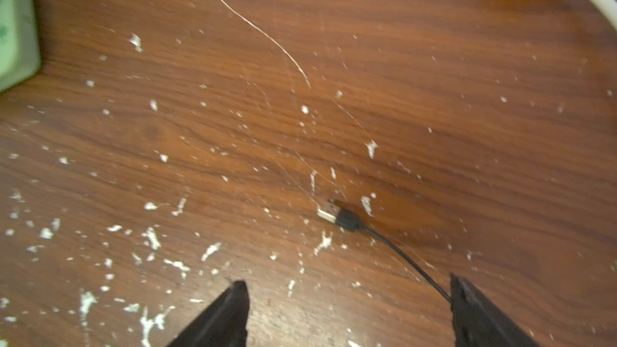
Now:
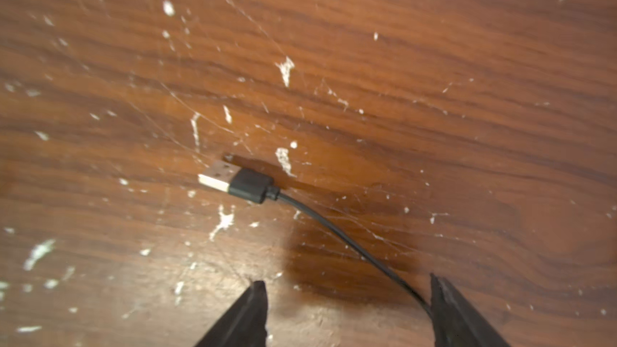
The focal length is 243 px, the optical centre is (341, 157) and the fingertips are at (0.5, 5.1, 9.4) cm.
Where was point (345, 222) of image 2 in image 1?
[406, 251]
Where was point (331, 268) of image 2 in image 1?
[394, 284]
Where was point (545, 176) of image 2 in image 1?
[556, 232]
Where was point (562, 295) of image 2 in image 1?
[578, 330]
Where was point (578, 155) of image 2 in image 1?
[582, 219]
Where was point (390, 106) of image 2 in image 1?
[439, 174]
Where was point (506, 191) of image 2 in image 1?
[525, 241]
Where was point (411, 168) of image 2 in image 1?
[453, 217]
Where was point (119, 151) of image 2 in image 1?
[266, 191]
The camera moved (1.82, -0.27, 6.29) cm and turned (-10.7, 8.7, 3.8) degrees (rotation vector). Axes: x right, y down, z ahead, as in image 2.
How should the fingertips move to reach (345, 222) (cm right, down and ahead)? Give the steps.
Same point in image 1: (406, 251)
Lens distortion: small
With the camera's turn undone = (406, 251) rotated by (10.7, -8.7, -3.8) degrees = (370, 197)
Shift in x = 370 − 345 = 25 px
Pixels from centre = 370 − 341 = 29 px
Depth = (focal length × move right − pixels from centre × move ahead) / shift = (243 × 1.82 − 29 × 6.29) / 25 = (442.26 − 182.41) / 25 = 259.85 / 25 = 10.4 cm
Right of the camera ≈ 0.2 cm
Down from the camera ≈ 2.6 cm
From the fingertips = (right, down, depth) − fingertips = (0.2, 2.6, 10.4) − (0.5, 5.1, 9.4) = (-0.3, -2.5, 1.0) cm
Would the fingertips close on that exact spot? no
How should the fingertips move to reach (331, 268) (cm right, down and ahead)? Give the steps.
Same point in image 1: (394, 284)
Lens distortion: small, but non-square pixels can throw off triangulation
Depth by eye ≈ 10.9 cm
Right of the camera ≈ -0.5 cm
Down from the camera ≈ 4.7 cm
From the fingertips = (right, down, depth) − fingertips = (-0.5, 4.7, 10.9) − (0.5, 5.1, 9.4) = (-1.0, -0.4, 1.5) cm
Would the fingertips close on that exact spot? maybe
